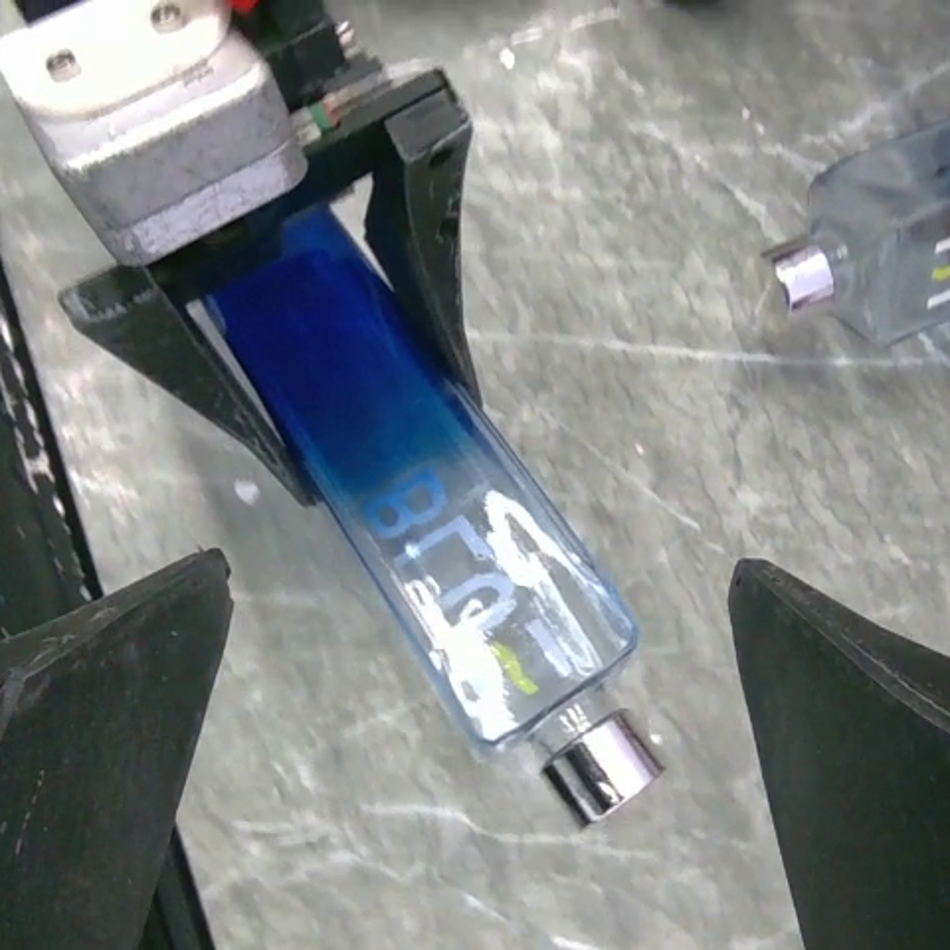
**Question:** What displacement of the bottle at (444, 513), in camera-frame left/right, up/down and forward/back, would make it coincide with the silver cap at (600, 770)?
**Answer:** 4.5cm right, 6.9cm down, 2.8cm back

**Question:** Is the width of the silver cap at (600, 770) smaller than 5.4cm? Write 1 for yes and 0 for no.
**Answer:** 1

